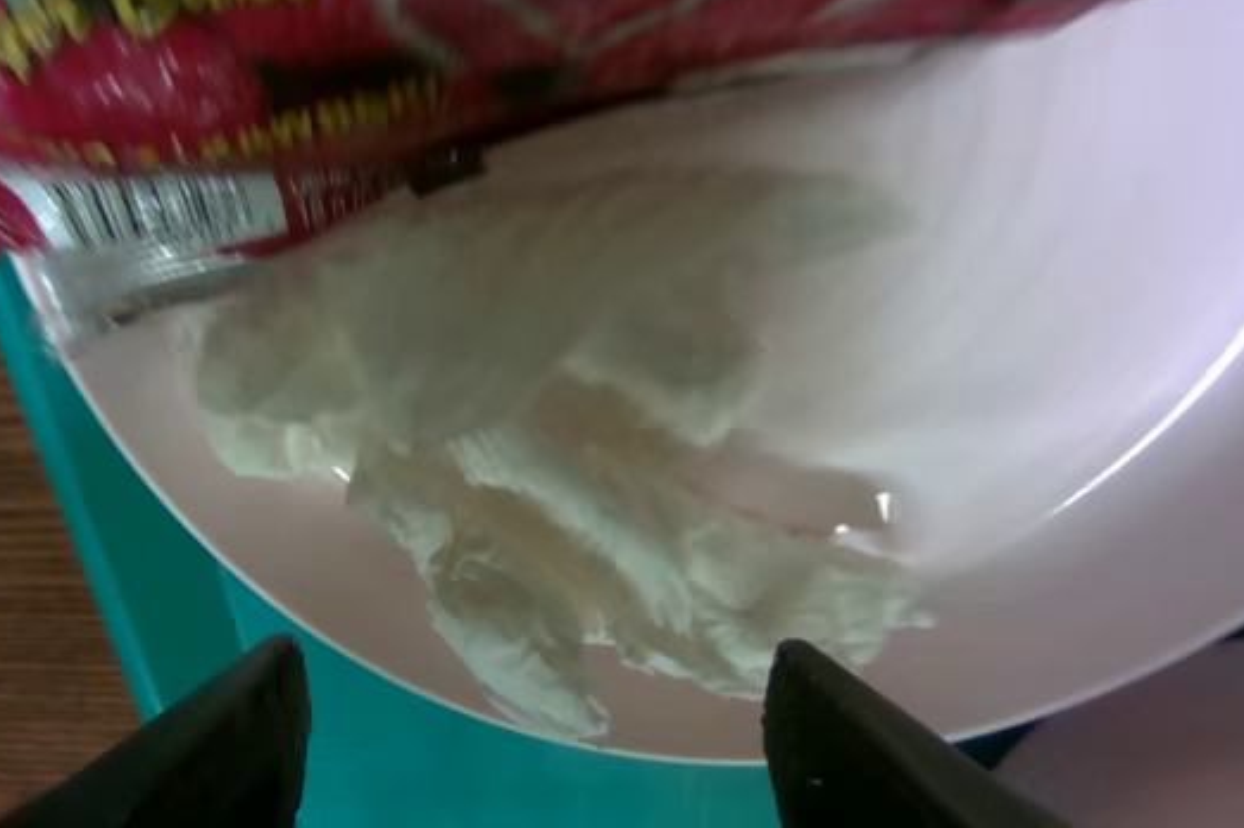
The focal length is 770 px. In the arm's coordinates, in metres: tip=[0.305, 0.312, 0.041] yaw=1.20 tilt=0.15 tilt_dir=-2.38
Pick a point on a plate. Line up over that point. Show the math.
Plate: pixel (1033, 362)
Going straight down, the gripper lands at: (568, 511)
Error right in the picture ≈ 0.068 m
Error up in the picture ≈ 0.032 m
Picture right, in the arm's axes = (cos(yaw), sin(yaw)) = (cos(1.20), sin(1.20)) = (0.362, 0.932)
Picture up, in the arm's axes = (-sin(yaw), cos(yaw)) = (-0.932, 0.362)
Move = error right × picture right + error up × picture up = 0.068 × (0.362, 0.932) + 0.032 × (-0.932, 0.362) = (-0.005, 0.075) m
New position = tip + move = (0.305, 0.312) + (-0.005, 0.075) = (0.300, 0.387) m
Distance to move = √((-0.005)² + 0.075²) = 0.075 m
Lined up already (within 0.02 m)? 0.075 ≥ 0.02, so no
